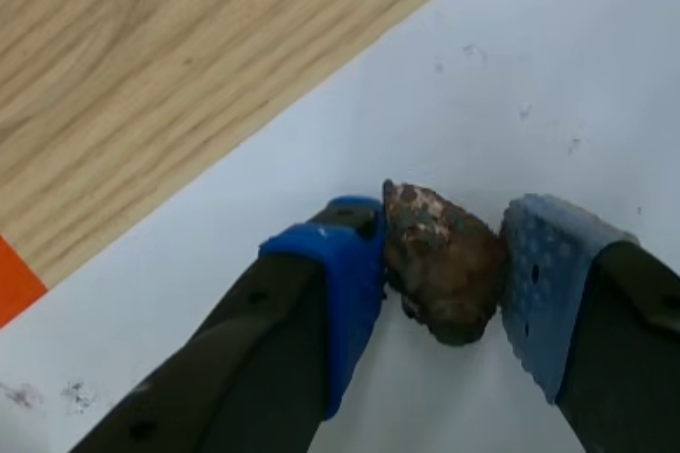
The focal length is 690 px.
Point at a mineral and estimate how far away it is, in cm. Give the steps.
Pixel: (442, 263)
Endpoints: (384, 263), (508, 263)
Apparent size = 508 - 384 = 124 px
True size ≈ 2.3 cm
Distance = focal length * true size / apparent size = 690 * 2.3 / 124 = 12.8 cm
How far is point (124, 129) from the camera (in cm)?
11.5
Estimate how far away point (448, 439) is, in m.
0.128
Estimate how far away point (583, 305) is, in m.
0.107
